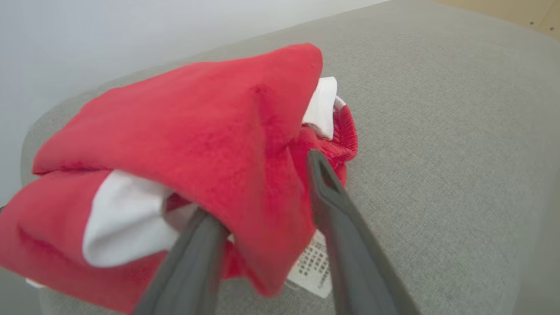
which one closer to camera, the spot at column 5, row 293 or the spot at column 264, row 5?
spot at column 5, row 293
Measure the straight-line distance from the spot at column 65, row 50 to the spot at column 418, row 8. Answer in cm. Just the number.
75.8
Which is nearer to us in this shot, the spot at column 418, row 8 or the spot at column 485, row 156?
spot at column 485, row 156
